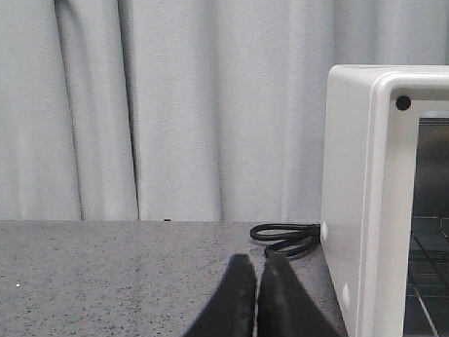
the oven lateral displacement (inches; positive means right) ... +6.8
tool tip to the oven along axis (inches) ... 11.3
